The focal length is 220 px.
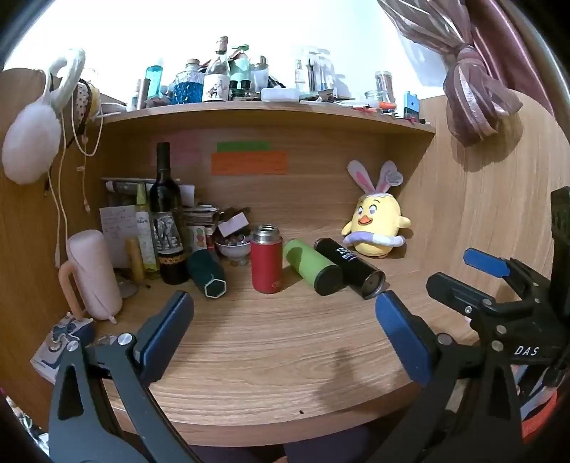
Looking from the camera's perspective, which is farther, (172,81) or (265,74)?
(172,81)

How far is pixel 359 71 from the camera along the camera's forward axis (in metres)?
0.54

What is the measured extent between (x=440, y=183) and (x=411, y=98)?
0.24 meters

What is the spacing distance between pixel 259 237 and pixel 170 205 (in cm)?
18.6

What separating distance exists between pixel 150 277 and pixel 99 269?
6.95 inches

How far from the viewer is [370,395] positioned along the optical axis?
0.20 metres

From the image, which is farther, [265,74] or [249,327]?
[265,74]

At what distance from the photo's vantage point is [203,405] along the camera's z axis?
0.18 meters

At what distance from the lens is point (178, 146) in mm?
514

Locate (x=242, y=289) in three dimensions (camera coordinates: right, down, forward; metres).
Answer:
(-0.086, 0.120, 0.431)

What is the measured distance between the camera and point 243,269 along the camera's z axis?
0.51 meters

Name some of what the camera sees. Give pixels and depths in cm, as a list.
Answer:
- wine bottle [167, 221]: 38.3 cm
- red metal cup [266, 260]: 40.0 cm
- wooden desk [271, 356]: 26.9 cm

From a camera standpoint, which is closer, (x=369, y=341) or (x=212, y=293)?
(x=369, y=341)

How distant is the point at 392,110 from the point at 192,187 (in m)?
0.49

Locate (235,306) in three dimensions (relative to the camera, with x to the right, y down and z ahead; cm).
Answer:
(-9.0, 13.8, 37.8)

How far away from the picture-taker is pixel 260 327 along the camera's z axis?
12.95 inches

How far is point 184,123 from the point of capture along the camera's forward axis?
1.345 feet

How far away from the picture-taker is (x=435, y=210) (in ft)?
1.45
